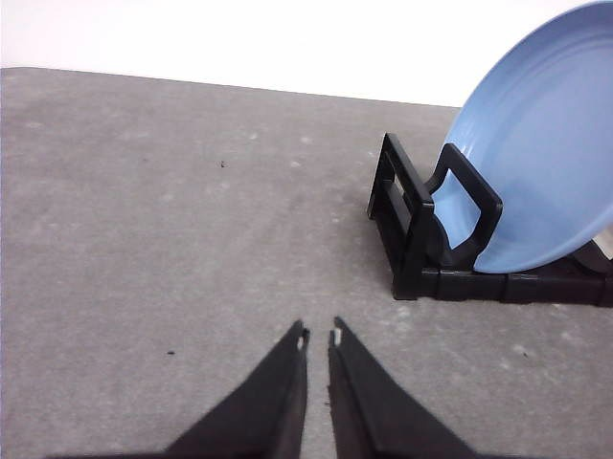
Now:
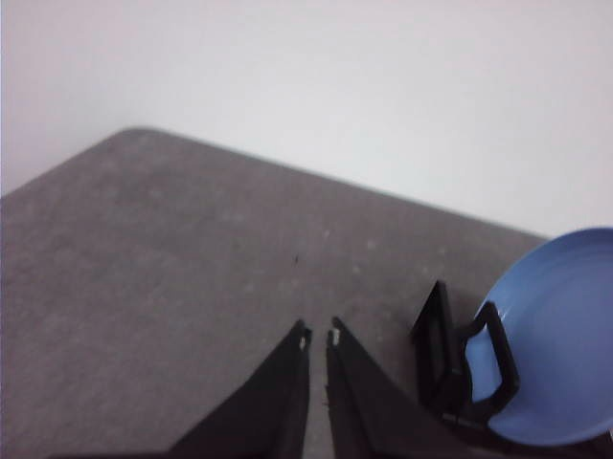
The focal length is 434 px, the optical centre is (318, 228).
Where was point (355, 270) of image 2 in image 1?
[294, 163]
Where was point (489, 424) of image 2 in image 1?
[476, 268]
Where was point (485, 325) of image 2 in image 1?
[448, 171]
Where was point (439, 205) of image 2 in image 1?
[372, 96]
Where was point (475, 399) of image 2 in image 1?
[454, 246]
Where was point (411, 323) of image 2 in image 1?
[366, 201]
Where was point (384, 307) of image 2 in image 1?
[333, 191]
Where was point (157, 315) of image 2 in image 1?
[49, 241]
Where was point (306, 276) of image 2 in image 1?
[238, 177]
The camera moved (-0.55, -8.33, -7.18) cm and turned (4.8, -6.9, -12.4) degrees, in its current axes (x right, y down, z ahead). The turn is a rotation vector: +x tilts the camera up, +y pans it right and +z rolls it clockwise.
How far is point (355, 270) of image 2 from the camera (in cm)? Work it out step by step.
Match in image 1: (294, 163)
Lens distortion: small
Without the rotation = (294, 163) rotated by (-4.8, 6.9, 12.4) degrees = (356, 201)
Shift in y = 201 - 270 = -69 px
Pixels from centre = 201 - 228 = -27 px
Depth = (focal length * move down - pixels from centre * move ahead) / shift = (434 * (-8.33) - (-27) * (-7.18)) / (-69) = (-3615.22 - 193.86) / (-69) = -3809.08 / (-69) = 55.2 cm
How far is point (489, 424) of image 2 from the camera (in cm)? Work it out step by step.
Match in image 1: (476, 268)
Lens distortion: small
Without the rotation = (476, 268) rotated by (-4.8, 6.9, 12.4) degrees = (523, 349)
Shift in y = 349 - 424 = -75 px
Pixels from centre = 349 - 228 = 121 px
Depth = (focal length * move down - pixels from centre * move ahead) / shift = (434 * (-8.33) - 121 * (-7.18)) / (-75) = (-3615.22 - (-868.78)) / (-75) = -2746.44 / (-75) = 36.6 cm
